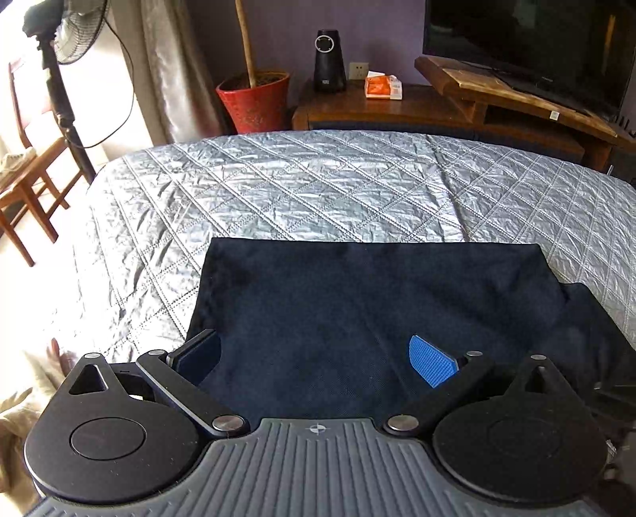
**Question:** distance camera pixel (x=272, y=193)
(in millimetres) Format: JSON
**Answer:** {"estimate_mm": 377}

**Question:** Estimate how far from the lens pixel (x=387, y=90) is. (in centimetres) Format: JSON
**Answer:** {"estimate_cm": 87.6}

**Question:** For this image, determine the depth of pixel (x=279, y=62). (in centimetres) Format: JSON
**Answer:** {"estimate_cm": 102.3}

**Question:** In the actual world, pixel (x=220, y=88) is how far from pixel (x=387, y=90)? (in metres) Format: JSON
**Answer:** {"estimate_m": 0.569}

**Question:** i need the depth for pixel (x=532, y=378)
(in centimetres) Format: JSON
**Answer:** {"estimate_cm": 7.0}

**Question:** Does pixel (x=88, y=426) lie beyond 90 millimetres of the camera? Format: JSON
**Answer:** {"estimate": false}

